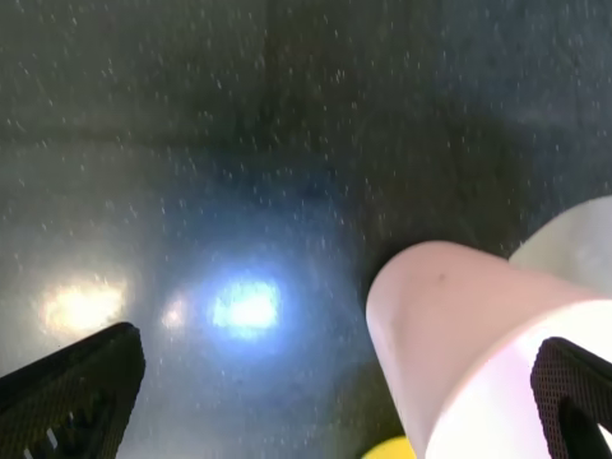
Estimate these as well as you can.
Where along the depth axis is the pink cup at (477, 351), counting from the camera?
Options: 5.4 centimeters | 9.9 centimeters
9.9 centimeters
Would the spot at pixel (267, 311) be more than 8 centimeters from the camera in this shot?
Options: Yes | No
Yes
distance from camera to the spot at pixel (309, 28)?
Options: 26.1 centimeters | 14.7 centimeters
14.7 centimeters
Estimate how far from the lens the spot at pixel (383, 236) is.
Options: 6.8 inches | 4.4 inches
6.8 inches
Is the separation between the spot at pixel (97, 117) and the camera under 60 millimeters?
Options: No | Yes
No
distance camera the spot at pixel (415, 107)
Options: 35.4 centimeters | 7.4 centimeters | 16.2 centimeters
16.2 centimeters
